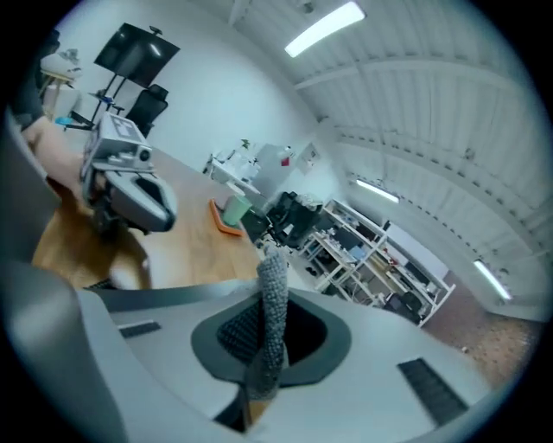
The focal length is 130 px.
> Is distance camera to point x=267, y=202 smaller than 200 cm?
No.
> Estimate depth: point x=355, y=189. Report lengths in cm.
It's about 395.2 cm away.
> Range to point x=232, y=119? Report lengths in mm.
Its depth is about 1799 mm.
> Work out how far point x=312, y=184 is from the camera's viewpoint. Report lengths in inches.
127.4 in, roughly.
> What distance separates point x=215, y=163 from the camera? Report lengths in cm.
It's about 133.6 cm away.
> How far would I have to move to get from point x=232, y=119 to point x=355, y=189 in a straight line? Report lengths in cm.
About 408.8 cm, straight-line.
